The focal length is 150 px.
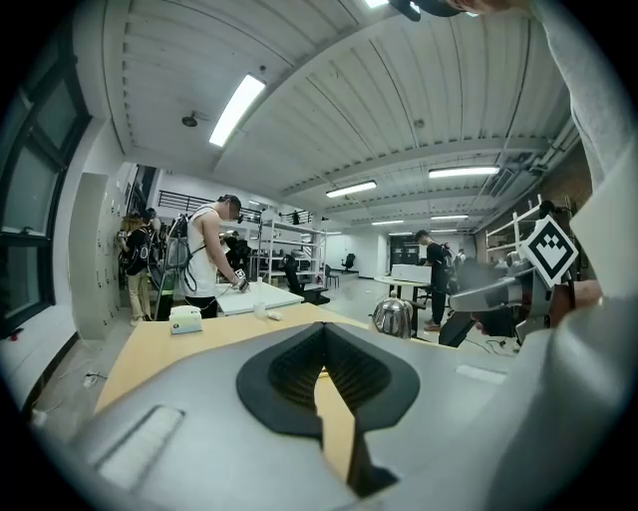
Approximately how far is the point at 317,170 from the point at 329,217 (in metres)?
2.337

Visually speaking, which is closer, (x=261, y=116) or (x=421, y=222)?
(x=261, y=116)

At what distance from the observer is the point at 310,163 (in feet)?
8.886

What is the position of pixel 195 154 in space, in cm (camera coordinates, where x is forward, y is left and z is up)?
(205.8, 239.3, 185.1)

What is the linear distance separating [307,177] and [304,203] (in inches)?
51.56

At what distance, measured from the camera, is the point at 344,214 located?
203.81 inches

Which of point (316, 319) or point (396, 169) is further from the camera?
point (396, 169)

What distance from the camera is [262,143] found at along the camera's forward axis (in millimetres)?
2068

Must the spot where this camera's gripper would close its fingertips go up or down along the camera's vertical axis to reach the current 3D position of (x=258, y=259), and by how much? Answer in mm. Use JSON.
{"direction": "down", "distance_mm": 164}

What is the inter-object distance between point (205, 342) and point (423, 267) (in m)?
2.487

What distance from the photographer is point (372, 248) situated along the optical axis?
5056mm

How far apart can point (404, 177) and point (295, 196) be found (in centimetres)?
288.2

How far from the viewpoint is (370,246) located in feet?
16.700

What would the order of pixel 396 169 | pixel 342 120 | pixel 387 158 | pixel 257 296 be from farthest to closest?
pixel 396 169 → pixel 387 158 → pixel 342 120 → pixel 257 296

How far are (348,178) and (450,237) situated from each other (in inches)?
178.36

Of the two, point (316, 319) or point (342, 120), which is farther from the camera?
point (342, 120)

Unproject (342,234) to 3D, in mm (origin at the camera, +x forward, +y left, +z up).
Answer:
(5672, -794, 661)

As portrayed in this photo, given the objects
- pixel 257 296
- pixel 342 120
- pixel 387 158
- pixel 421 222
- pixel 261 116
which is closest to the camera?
pixel 257 296

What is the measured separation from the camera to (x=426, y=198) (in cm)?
342.8

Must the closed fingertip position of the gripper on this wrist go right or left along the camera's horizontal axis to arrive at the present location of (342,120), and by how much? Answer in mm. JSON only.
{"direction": "right", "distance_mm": 271}

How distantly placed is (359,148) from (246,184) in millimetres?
2620

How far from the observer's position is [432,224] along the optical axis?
4603 millimetres

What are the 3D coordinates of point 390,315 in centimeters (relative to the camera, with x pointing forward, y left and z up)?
(44.5, -22.4, -21.2)

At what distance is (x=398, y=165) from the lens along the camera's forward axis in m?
2.449

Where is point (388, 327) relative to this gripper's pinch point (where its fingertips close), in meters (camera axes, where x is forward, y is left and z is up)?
(0.320, -0.206, -0.193)

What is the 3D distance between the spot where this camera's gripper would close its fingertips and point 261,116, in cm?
216.3

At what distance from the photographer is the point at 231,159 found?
2388mm
